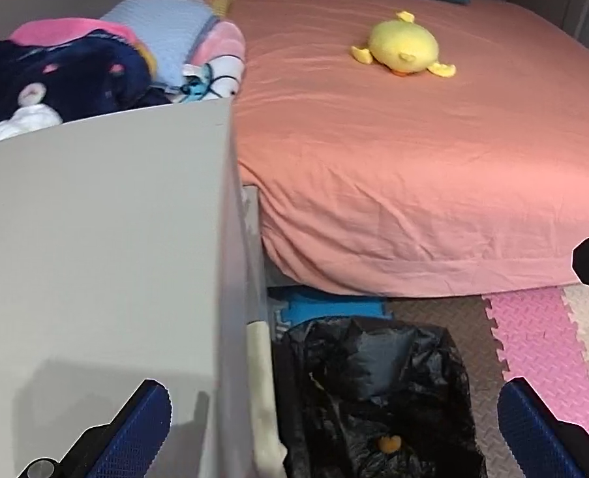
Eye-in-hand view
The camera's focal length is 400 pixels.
Input: how far the white desk at (x=74, y=257) from the yellow plush at (x=404, y=45)
No need to be exact.
Output: 886 mm
Input: quick check: the white desk at (x=74, y=257) or the small orange scrap at (x=389, y=443) closer to cam?
Output: the white desk
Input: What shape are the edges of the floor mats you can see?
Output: Jigsaw-like interlocking teeth
Input: Relative to the camera, is the bed at (x=433, y=147) nearer than pixel (x=98, y=164)? Write 1 for yes and 0 for no.
Output: 0
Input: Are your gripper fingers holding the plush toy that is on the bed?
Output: No, they aren't.
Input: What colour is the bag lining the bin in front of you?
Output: The bag lining the bin is black.
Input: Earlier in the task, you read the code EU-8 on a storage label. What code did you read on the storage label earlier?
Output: EU-8
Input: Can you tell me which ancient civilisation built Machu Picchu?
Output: The Inca
